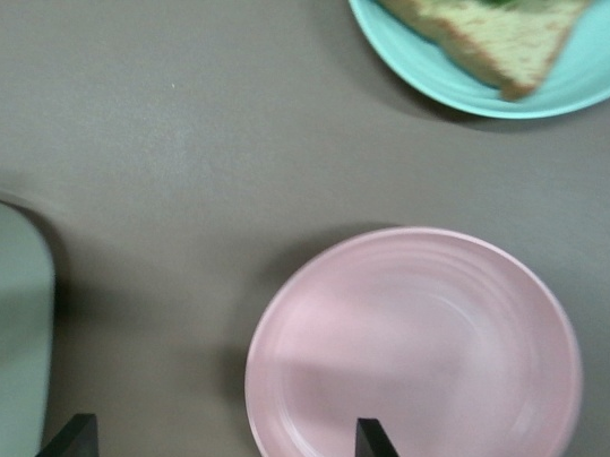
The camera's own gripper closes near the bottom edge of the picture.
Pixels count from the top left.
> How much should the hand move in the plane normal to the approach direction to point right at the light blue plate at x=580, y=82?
Right by 19.2 centimetres and up by 16.3 centimetres
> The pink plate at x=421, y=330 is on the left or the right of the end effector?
Right
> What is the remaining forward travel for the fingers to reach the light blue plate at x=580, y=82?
Approximately 9.4 centimetres
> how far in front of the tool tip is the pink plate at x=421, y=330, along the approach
Approximately 12.2 centimetres
